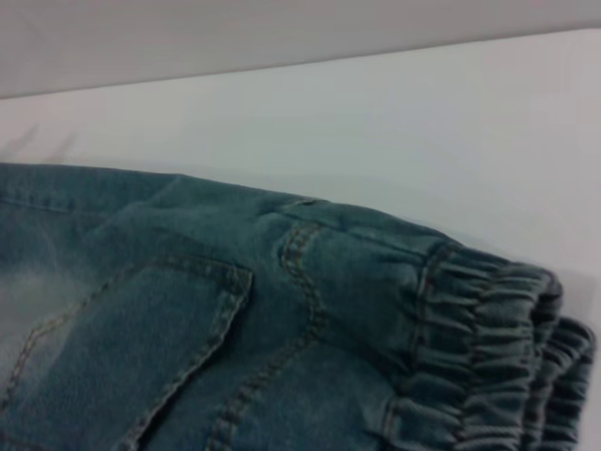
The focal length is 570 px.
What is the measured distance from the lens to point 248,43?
1.262 ft

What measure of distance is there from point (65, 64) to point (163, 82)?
8.5cm

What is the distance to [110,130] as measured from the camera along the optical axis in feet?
1.451

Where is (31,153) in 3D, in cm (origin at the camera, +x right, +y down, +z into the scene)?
(-22.6, -6.0, 47.2)

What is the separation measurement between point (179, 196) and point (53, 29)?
0.606 ft

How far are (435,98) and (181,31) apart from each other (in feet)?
0.589

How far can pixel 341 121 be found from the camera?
1.142 feet

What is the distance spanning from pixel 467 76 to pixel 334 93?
0.082 meters

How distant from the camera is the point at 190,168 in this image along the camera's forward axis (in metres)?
0.383

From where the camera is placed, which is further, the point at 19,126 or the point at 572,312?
the point at 19,126

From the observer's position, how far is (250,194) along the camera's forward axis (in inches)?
12.52

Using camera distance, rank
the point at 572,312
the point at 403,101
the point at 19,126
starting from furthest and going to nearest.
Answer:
the point at 19,126 → the point at 403,101 → the point at 572,312

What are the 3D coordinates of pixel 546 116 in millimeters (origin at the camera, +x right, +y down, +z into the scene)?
(121, -56, 290)

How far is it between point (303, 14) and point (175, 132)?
126 mm

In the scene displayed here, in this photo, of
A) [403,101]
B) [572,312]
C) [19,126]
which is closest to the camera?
[572,312]

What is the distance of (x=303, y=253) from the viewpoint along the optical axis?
0.270 m

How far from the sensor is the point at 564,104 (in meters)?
0.288

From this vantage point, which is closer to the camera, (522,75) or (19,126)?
(522,75)

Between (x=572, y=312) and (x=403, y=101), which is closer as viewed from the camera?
(x=572, y=312)

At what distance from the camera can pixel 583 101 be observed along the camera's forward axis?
284mm

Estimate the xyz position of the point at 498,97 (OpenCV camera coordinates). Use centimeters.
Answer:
(10.3, -7.0, 30.8)

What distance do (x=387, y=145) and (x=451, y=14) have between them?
82 millimetres

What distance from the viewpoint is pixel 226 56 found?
1.319 ft
